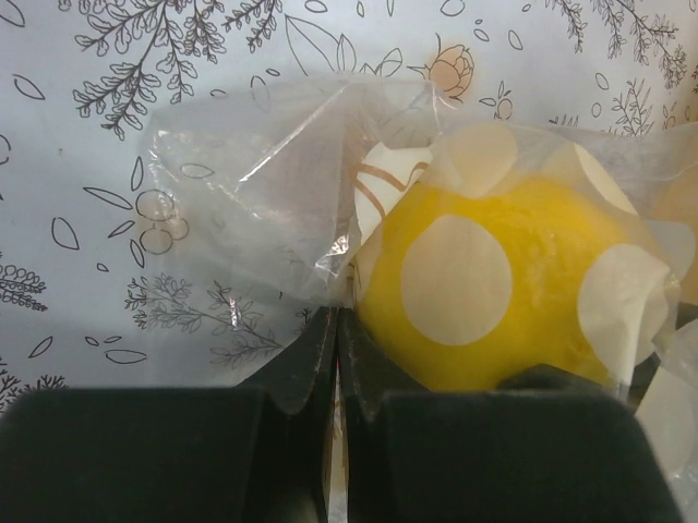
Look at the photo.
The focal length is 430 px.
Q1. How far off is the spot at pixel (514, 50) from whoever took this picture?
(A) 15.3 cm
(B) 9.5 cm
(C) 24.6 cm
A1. (A) 15.3 cm

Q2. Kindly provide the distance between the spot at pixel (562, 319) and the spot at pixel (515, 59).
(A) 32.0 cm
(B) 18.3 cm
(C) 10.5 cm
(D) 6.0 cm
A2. (C) 10.5 cm

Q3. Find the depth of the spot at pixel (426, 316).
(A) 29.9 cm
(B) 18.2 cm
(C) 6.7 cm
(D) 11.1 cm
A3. (D) 11.1 cm

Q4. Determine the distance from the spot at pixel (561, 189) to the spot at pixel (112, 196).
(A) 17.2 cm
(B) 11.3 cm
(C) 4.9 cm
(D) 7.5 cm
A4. (B) 11.3 cm

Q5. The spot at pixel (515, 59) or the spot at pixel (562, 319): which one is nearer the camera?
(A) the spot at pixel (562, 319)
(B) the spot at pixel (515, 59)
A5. (A) the spot at pixel (562, 319)

